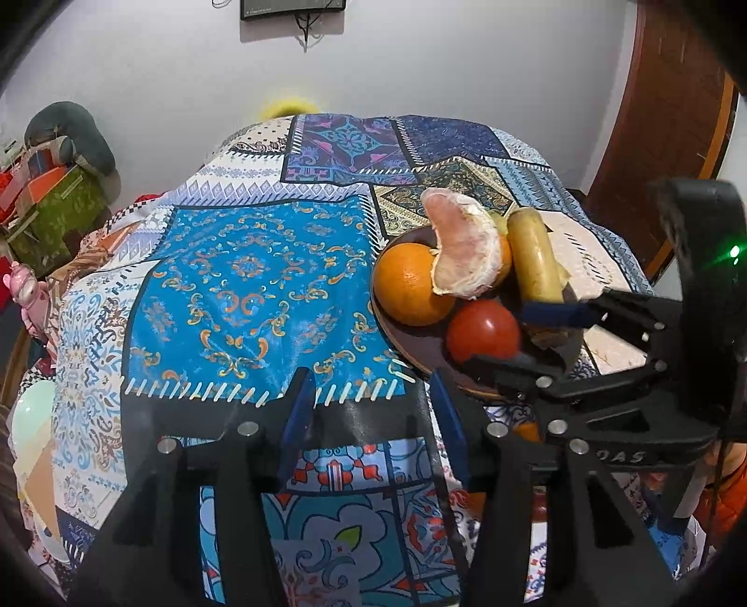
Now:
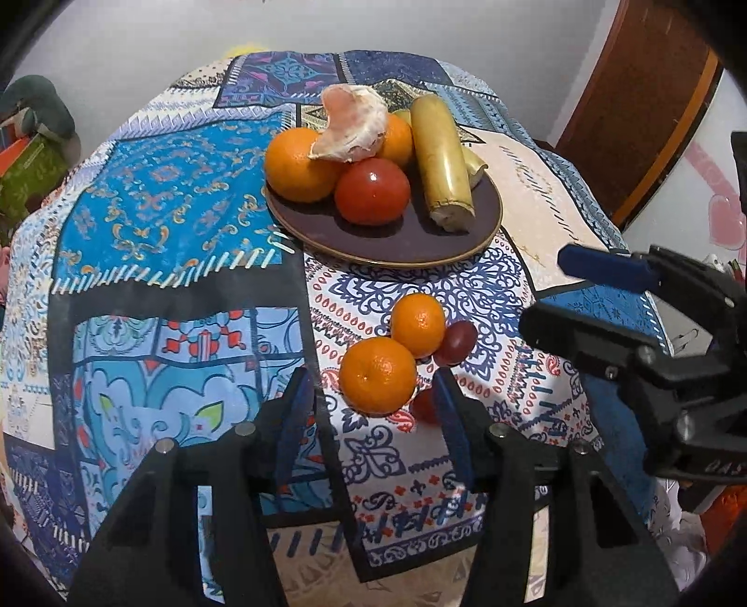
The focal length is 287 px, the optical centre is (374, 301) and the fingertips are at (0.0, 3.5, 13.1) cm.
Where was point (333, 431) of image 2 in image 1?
[461, 539]
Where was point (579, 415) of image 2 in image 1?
[634, 494]
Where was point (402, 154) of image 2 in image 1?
[504, 274]
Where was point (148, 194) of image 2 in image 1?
[234, 293]
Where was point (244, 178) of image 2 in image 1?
[347, 289]
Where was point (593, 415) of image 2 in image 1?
[643, 493]
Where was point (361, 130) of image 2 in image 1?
[484, 266]
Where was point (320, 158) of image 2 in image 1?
[446, 294]
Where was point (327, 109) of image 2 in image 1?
[434, 223]
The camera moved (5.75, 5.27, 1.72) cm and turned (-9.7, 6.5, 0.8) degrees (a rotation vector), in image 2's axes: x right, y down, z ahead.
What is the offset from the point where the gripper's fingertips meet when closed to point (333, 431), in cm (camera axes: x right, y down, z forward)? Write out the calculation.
Same point in image 1: (461, 539)
Lens distortion: too large to triangulate
Estimated depth ≈ 12.7 cm
Right of the camera ≈ -2.0 cm
Down from the camera ≈ 6.3 cm
From the fingertips = (right, down, depth) − fingertips = (-2.0, 6.3, 12.7) − (0.0, 3.5, 13.1) = (-2.0, 2.8, -0.4) cm
If I closed now, would that point be between the fingertips? no
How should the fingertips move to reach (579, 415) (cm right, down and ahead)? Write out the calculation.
Same point in image 1: (634, 494)
Lens distortion: too large to triangulate
Estimated depth ≈ 14.1 cm
Right of the camera ≈ 13.4 cm
Down from the camera ≈ 7.5 cm
From the fingertips = (right, down, depth) − fingertips = (13.4, 7.5, 14.1) − (0.0, 3.5, 13.1) = (13.4, 4.0, 1.0) cm
If I closed now, would that point be between the fingertips? no
